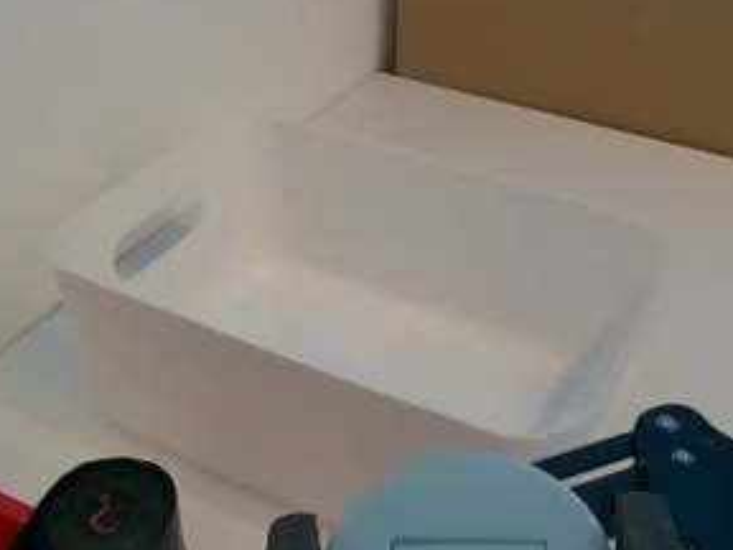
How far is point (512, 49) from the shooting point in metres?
0.89

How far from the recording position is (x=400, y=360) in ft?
2.06

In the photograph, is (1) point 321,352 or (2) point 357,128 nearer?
(1) point 321,352

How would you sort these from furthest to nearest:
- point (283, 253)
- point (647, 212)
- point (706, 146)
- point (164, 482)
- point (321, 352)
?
1. point (706, 146)
2. point (647, 212)
3. point (283, 253)
4. point (321, 352)
5. point (164, 482)

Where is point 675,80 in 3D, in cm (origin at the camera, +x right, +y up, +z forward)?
(26.4, 16.6, 83.3)

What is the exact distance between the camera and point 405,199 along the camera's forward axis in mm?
624

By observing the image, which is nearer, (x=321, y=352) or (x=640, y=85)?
(x=321, y=352)

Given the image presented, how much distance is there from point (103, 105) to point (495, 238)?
0.882ft

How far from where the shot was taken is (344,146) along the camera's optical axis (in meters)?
0.63

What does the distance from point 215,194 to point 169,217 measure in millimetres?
41

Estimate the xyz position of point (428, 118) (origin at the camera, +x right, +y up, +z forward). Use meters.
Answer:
(0.056, 0.140, 0.891)

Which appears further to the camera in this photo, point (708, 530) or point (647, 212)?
point (647, 212)

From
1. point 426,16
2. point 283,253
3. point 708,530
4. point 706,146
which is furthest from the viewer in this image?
point 426,16

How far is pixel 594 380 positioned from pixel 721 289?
16.4 centimetres

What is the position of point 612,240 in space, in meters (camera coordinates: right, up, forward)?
(0.141, 0.020, 0.567)

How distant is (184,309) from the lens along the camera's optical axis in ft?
2.14

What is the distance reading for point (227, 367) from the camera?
1.603 feet

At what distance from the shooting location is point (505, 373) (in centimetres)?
61.8

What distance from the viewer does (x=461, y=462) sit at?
0.19 metres

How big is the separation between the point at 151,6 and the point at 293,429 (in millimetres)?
328

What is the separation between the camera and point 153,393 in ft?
1.77

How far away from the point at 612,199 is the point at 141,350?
421mm

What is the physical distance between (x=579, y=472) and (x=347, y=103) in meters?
0.70
